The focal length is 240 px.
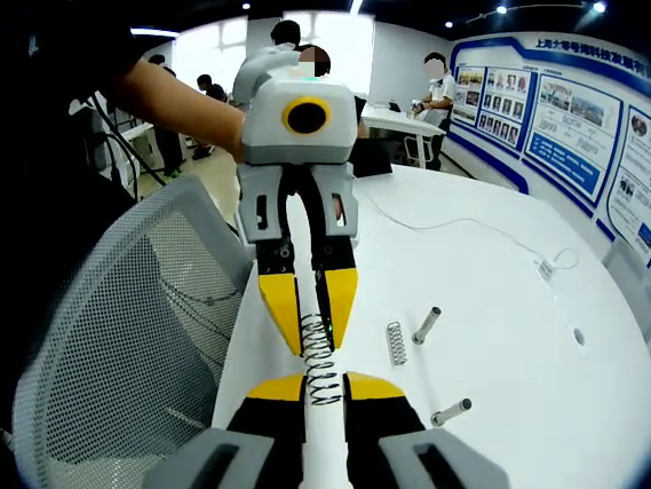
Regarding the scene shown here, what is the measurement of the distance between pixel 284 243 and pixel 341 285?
0.143 feet

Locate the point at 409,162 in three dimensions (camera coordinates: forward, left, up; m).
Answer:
(2.353, -0.881, 0.886)

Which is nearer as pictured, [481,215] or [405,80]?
[481,215]

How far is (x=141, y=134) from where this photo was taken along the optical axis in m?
2.324

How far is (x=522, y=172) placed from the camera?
2.032m

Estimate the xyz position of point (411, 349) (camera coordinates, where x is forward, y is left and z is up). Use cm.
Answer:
(25.2, -10.1, -12.3)

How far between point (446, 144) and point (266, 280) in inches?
192.04

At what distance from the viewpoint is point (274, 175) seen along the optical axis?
161 millimetres

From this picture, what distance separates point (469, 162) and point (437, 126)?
1.585m

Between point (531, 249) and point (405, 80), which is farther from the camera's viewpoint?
point (405, 80)

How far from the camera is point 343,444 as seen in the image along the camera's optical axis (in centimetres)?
16.5

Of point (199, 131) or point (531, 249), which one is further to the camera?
point (531, 249)

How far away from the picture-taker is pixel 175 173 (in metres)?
2.661

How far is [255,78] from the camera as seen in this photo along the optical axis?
125 mm

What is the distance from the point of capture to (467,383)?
0.211 m

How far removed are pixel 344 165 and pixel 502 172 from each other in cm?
332.7

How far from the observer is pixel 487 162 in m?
2.727

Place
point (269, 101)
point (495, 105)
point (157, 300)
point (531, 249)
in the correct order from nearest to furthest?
point (269, 101) < point (157, 300) < point (531, 249) < point (495, 105)

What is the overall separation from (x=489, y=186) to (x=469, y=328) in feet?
2.419

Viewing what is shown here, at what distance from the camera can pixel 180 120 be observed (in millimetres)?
220

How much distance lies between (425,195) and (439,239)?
205 mm

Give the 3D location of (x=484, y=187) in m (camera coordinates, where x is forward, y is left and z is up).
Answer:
(0.740, -0.590, 0.223)

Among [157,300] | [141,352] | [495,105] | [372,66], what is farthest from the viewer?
[372,66]
